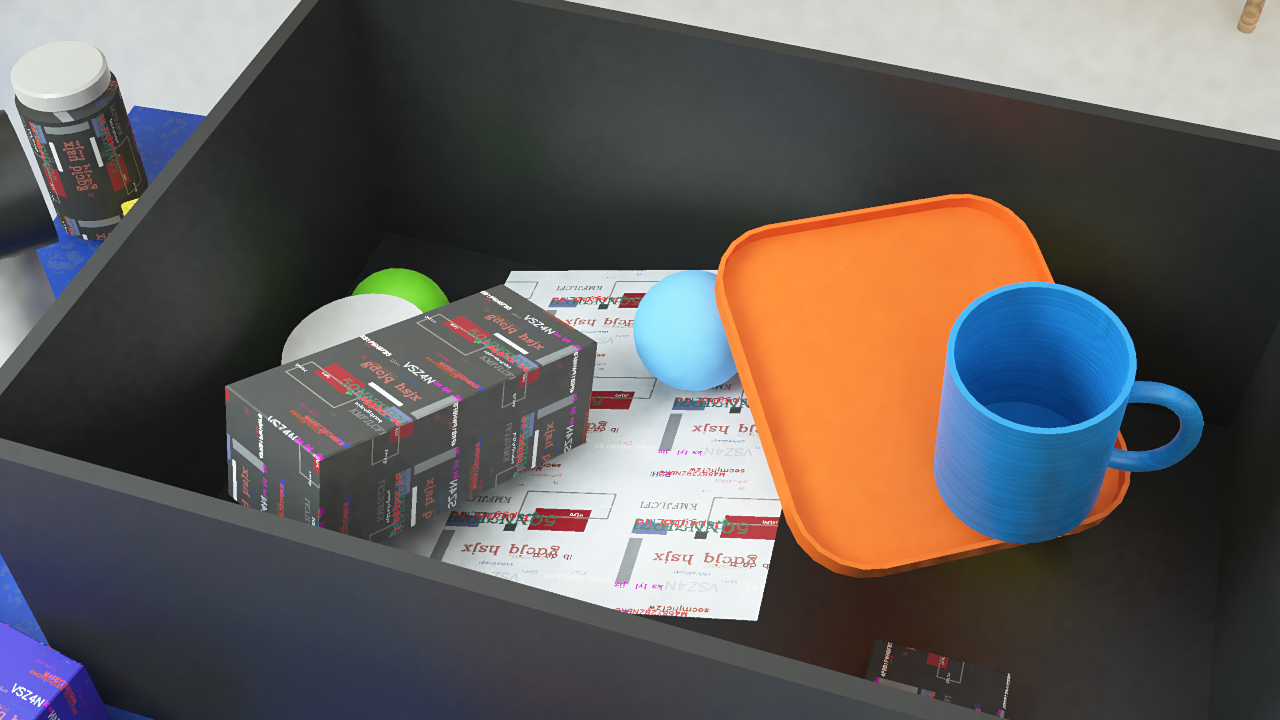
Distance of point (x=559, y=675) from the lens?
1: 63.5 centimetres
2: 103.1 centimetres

1

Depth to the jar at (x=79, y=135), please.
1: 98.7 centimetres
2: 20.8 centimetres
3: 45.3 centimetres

1

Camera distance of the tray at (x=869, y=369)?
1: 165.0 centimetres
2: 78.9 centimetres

2

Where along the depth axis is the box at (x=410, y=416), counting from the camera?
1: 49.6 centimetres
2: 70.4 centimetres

2

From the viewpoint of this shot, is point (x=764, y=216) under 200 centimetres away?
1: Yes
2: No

1

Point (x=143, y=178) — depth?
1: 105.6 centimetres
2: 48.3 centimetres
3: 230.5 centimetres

1

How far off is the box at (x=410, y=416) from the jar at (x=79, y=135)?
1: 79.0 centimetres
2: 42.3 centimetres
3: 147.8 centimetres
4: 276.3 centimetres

2

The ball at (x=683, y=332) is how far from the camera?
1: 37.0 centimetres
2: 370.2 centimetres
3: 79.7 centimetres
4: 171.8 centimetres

3

